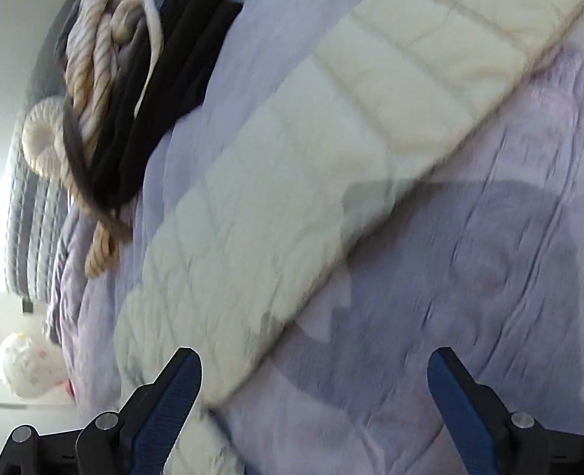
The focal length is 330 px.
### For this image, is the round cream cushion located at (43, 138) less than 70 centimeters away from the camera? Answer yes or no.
No

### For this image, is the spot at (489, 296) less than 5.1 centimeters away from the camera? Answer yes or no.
No

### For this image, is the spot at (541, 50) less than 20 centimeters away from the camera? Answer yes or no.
Yes

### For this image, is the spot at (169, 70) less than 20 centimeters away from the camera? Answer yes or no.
No

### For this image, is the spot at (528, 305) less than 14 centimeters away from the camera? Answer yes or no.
Yes

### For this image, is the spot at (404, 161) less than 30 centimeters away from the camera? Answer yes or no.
Yes

